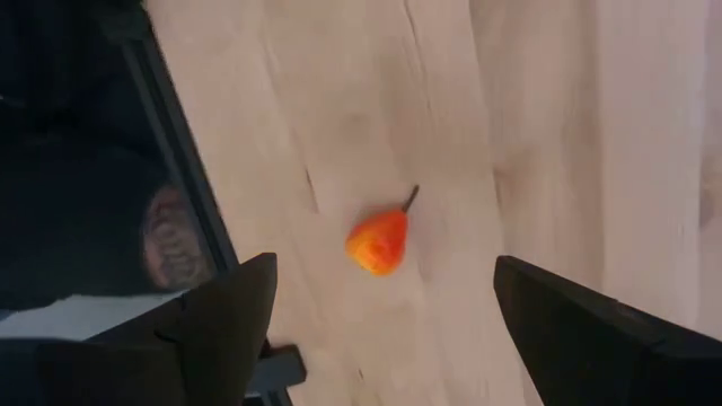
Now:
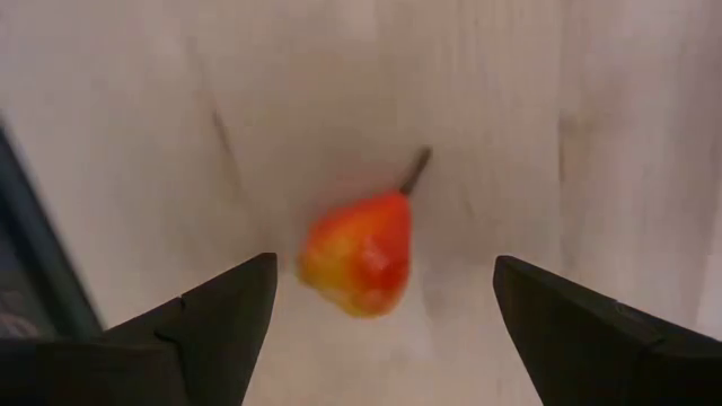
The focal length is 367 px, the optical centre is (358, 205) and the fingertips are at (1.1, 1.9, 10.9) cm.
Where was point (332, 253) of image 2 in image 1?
[362, 241]
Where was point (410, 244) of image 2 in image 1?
[406, 239]
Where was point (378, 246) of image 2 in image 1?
[386, 238]
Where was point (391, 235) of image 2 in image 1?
[395, 234]
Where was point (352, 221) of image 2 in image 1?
[374, 226]
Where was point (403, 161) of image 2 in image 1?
[403, 192]
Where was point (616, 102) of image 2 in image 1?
[527, 158]
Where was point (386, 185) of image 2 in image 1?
[394, 205]
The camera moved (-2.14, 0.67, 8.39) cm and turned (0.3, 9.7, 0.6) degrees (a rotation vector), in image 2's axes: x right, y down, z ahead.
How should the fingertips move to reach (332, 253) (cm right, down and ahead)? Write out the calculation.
Same point in image 1: (362, 241)
Lens distortion: small
With the camera's turn undone = (362, 241) rotated by (-0.3, -9.7, -0.6) degrees = (300, 244)
Parallax in x = 300 - 332 = -32 px
Pixels from centre = 300 - 358 = -58 px
Depth = (focal length × move right - pixels from centre × move ahead) / parallax = (367 × (-2.14) - (-58) × 8.39) / (-32) = (-785.38 - (-486.62)) / (-32) = -298.76 / (-32) = 9.3 cm
Right of the camera = (x - centre x) × depth / focal length = (332 - 358) × 9.3 / 367 = -0.7 cm
Down from the camera = (y - centre y) × depth / focal length = (253 - 205) × 9.3 / 367 = 1.2 cm
Offset = (right, down, depth) - fingertips = (-0.7, 1.2, 9.3) - (1.1, 1.9, 10.9) = (-1.8, -0.7, -1.6) cm
Between the fingers? maybe
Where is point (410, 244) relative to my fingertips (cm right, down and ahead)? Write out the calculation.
Same point in image 1: (406, 239)
Lens distortion: small
With the camera's turn undone = (406, 239) rotated by (-0.3, -9.7, -0.6) degrees = (344, 240)
Parallax in x = 344 - 410 = -66 px
Pixels from centre = 344 - 358 = -14 px
Depth = (focal length × move right - pixels from centre × move ahead) / parallax = (367 × (-2.14) - (-14) × 8.39) / (-66) = (-785.38 - (-117.46)) / (-66) = -667.92 / (-66) = 10.1 cm
Right of the camera = (x - centre x) × depth / focal length = (410 - 358) × 10.1 / 367 = 1.4 cm
Down from the camera = (y - centre y) × depth / focal length = (244 - 205) × 10.1 / 367 = 1.1 cm
Offset = (right, down, depth) - fingertips = (1.4, 1.1, 10.1) - (1.1, 1.9, 10.9) = (0.3, -0.8, -0.8) cm
Between the fingers? maybe
